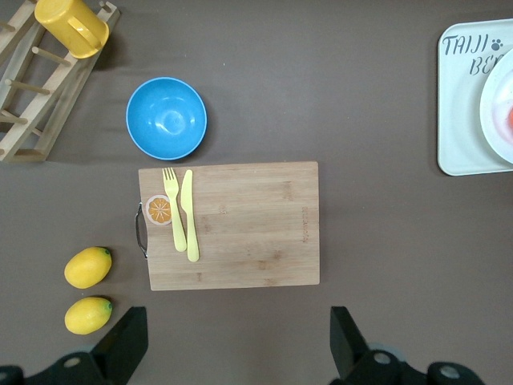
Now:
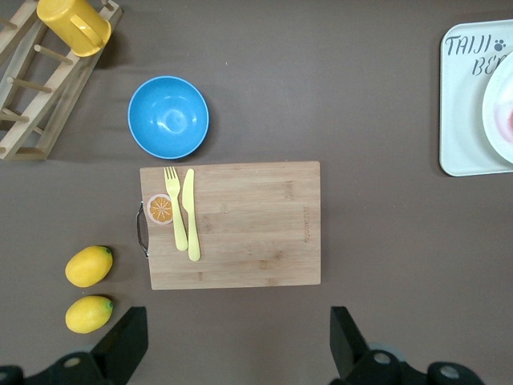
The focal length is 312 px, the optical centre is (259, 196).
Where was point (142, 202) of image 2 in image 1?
[140, 203]
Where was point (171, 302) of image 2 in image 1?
[170, 303]
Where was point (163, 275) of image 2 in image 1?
[162, 276]
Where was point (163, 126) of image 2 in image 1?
[161, 127]
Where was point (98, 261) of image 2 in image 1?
[97, 262]
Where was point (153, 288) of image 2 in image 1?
[152, 289]
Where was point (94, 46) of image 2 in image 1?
[91, 48]
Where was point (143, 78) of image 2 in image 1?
[141, 79]
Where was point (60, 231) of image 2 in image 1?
[59, 232]
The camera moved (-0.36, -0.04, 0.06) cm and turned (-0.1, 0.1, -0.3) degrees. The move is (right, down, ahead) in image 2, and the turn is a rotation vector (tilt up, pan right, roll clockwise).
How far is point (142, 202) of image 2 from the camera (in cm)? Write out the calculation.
Same point in image 1: (140, 203)
Lens distortion: small
Corrected for the turn = (140, 203) rotated by (0.1, -0.1, 0.3) degrees = (139, 202)
Parallax in x = 139 − 142 = -3 px, too small to triangulate
Depth by eye ≈ 57.4 cm
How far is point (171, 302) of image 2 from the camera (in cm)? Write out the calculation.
Same point in image 1: (170, 303)
Lens distortion: small
Corrected for the turn = (170, 303) rotated by (0.1, -0.1, 0.3) degrees = (169, 302)
Parallax in x = 169 − 171 = -2 px, too small to triangulate
Depth by eye ≈ 61.8 cm
